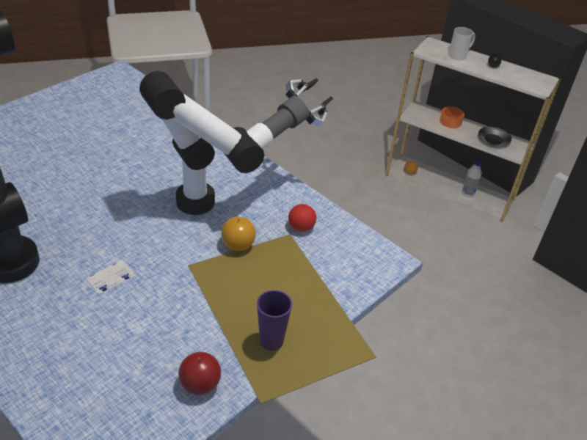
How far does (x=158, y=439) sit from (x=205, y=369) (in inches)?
5.41

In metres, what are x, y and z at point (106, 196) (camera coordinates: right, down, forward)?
(-0.438, -0.056, 1.595)

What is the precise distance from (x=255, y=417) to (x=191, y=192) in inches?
38.98

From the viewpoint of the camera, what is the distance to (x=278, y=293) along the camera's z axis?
126.6 cm

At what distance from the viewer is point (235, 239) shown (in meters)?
1.444

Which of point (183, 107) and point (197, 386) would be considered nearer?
point (197, 386)

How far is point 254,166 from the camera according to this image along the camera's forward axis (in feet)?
4.691

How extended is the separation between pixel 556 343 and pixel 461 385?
44.2 centimetres

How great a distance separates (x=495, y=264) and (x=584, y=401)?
665 mm

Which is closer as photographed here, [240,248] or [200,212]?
[240,248]

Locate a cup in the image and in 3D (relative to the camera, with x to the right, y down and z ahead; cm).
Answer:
[270, 324], at (-4.2, 19.0, 123.6)

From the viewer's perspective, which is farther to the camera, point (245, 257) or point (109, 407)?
point (245, 257)

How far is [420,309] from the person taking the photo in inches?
102.92

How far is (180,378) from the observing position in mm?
1195

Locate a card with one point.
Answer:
(110, 276)

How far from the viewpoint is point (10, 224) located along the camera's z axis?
131.0cm

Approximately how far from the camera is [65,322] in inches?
51.96

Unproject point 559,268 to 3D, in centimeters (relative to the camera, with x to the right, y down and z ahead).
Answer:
(108.4, 19.9, 277.3)

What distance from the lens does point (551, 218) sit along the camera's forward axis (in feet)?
8.820
